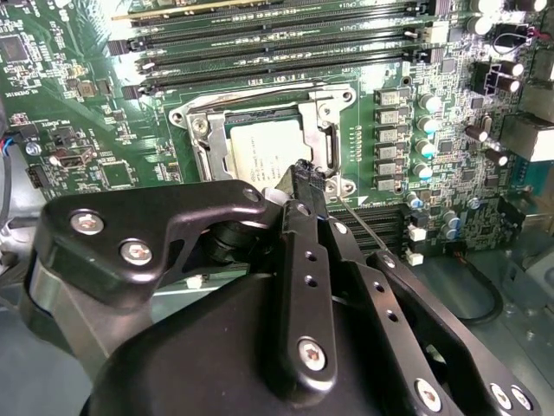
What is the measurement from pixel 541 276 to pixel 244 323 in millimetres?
185

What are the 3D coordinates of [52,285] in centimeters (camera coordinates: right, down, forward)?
(-4.6, 1.6, 7.0)

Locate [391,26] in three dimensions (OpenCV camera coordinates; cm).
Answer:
(5.7, -8.8, 16.7)

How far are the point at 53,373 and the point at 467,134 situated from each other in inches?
10.89

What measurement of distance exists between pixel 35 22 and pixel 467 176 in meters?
0.251

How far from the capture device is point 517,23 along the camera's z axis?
166mm

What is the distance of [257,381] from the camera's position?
6.3 cm

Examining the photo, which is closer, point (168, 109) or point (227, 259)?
point (227, 259)

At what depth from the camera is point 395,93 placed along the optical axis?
0.181 meters

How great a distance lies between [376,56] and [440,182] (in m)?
0.089

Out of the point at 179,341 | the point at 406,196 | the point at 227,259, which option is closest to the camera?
the point at 179,341

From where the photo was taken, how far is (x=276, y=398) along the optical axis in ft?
0.201

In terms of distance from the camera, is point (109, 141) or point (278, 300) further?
point (109, 141)

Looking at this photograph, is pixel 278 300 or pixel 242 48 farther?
pixel 242 48

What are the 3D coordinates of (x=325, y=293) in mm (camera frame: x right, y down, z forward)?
(12, 21, 83)

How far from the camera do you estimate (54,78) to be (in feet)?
0.584

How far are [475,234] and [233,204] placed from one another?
19.9 cm

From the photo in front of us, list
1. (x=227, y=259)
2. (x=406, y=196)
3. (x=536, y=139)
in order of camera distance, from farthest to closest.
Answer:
(x=406, y=196) → (x=536, y=139) → (x=227, y=259)

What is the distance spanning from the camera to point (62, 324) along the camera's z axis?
0.069 metres

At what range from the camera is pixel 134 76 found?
0.177 m

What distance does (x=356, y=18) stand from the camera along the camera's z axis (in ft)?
0.544

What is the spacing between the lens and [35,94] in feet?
0.597

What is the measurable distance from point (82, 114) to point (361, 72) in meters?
0.153
